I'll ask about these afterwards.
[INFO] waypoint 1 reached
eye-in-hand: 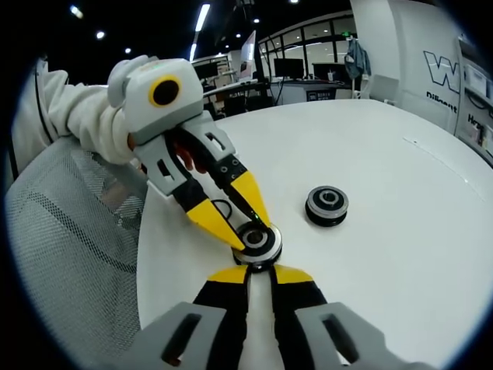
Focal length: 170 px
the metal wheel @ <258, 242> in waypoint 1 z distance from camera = 11.8 cm
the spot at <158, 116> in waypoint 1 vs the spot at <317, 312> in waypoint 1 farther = the spot at <158, 116> in waypoint 1
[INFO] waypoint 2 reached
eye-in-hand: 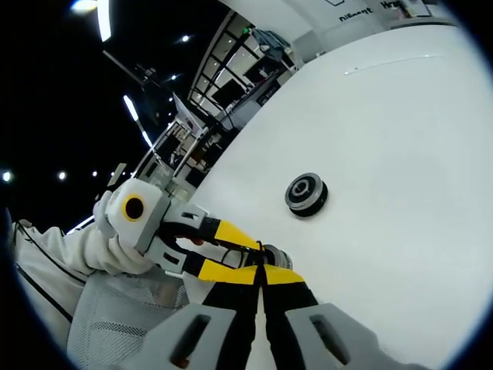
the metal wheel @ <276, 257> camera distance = 12.2 cm
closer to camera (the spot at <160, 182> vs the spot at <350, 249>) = the spot at <350, 249>
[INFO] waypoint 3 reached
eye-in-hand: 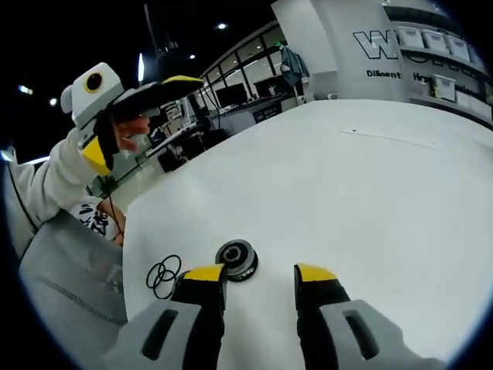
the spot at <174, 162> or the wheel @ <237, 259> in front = the wheel @ <237, 259>
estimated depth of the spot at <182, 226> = 25.6 cm
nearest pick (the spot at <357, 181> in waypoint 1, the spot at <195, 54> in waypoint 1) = the spot at <357, 181> in waypoint 1
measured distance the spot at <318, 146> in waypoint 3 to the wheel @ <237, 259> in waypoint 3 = 29.0 cm
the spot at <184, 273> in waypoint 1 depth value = 12.5 cm
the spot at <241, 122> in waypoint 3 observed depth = 218.8 cm
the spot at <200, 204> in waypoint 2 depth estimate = 44.1 cm
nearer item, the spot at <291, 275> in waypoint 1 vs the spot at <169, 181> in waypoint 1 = the spot at <291, 275> in waypoint 1
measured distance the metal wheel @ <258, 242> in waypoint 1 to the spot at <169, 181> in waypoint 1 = 8.4 cm
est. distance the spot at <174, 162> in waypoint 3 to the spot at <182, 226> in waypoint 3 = 388.6 cm
